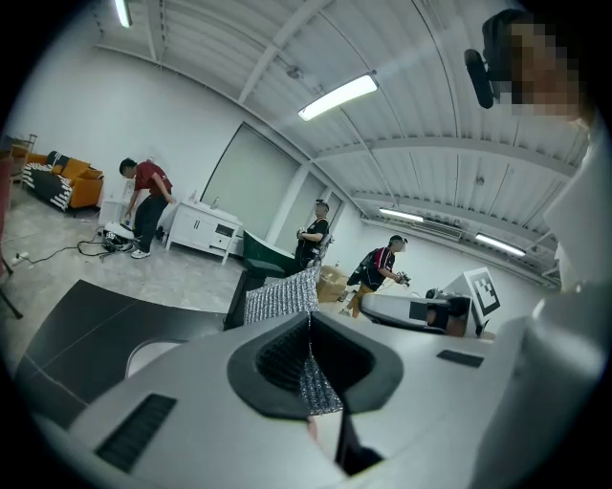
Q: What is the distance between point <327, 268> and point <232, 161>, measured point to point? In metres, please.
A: 2.8 m
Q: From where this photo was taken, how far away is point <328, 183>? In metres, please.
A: 3.6 m
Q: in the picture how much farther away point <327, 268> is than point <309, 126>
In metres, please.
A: 0.8 m
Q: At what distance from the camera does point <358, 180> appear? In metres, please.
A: 3.3 m
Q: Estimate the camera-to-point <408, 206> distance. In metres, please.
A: 2.9 m
